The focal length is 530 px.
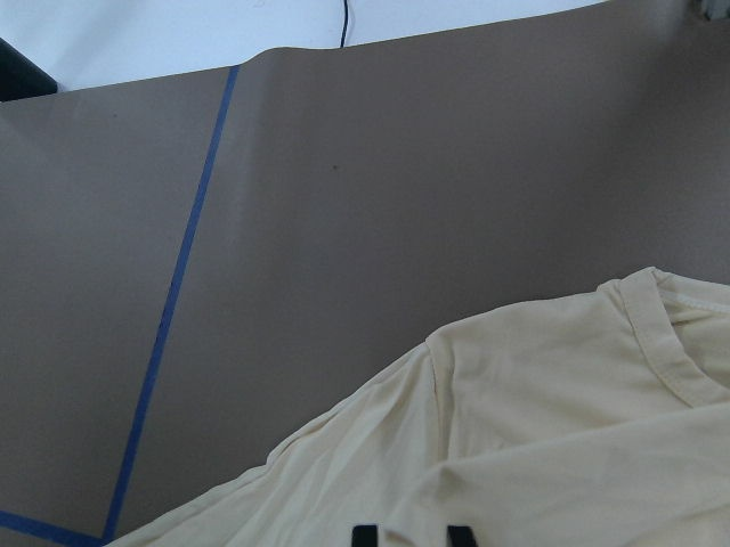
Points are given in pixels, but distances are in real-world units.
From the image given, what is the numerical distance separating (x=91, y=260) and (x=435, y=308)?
1.002ft

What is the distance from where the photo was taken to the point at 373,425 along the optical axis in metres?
0.316

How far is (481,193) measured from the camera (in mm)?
348

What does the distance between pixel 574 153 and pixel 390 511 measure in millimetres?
244

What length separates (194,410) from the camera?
363 millimetres

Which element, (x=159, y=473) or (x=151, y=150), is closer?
(x=159, y=473)

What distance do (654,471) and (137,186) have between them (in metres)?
0.436

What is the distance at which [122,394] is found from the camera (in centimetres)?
38.9

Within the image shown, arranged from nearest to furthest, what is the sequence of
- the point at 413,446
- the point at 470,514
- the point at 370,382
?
1. the point at 470,514
2. the point at 413,446
3. the point at 370,382

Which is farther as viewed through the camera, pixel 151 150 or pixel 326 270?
pixel 151 150

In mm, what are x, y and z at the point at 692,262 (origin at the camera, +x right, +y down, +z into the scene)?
(179, -5, 289)

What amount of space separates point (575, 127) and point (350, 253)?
169 millimetres

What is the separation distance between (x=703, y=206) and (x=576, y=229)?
6.8cm

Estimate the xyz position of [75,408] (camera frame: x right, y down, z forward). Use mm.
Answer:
(-221, 104, 400)

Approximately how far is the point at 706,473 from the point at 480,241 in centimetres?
16.9

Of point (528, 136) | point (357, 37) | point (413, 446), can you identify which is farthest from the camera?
point (357, 37)

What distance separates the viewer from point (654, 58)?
0.340 meters

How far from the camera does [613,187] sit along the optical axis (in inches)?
12.55

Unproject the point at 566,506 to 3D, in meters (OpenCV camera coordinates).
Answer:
(0.093, 0.109, 0.244)

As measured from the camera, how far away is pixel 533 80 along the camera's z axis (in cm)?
36.6

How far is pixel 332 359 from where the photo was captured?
342mm

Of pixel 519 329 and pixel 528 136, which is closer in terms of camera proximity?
pixel 519 329

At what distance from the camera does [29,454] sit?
1.310 ft
